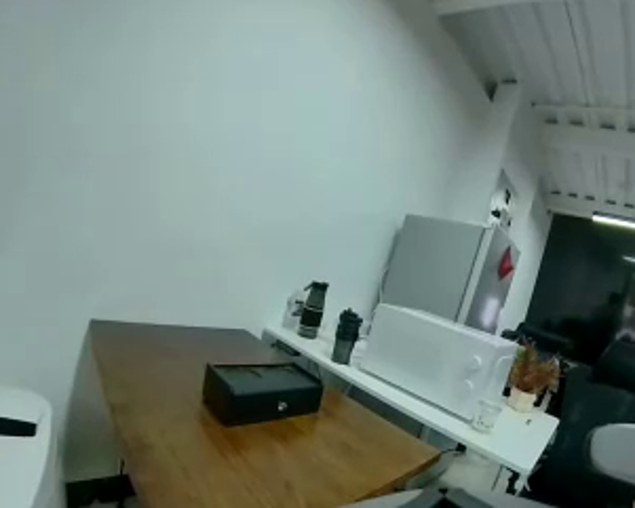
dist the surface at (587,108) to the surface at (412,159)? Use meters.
1.562 metres
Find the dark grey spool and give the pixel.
no dark grey spool in view
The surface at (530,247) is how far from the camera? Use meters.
3.292 metres
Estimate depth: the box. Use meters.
0.642 metres
